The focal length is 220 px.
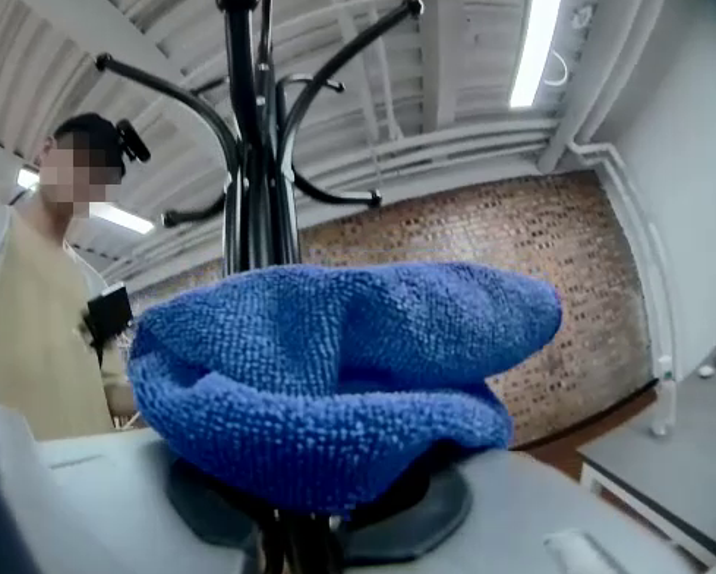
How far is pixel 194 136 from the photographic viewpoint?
3.788ft

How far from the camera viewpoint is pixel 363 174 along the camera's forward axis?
1.753 m

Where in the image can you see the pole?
[249,142]

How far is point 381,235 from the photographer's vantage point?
196.9cm

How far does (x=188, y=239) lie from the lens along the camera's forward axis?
2038 millimetres

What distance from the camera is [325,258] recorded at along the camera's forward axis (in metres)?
2.009

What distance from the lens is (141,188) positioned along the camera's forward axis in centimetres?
152.1

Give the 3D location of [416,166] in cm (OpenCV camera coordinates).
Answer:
(52.7, -103.6, 179.1)

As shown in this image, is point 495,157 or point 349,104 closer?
point 349,104

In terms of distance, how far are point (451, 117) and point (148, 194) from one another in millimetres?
2963

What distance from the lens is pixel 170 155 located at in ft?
4.470

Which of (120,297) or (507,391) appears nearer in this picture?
(120,297)

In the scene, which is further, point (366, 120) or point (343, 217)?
point (343, 217)

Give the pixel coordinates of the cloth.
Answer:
(336, 365)

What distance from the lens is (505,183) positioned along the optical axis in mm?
1860

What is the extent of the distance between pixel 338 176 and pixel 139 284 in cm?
316.7

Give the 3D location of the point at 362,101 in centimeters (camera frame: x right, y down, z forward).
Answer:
(7.0, -124.2, 125.1)

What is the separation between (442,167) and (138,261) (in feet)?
12.985

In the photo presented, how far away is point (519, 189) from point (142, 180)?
3.653m
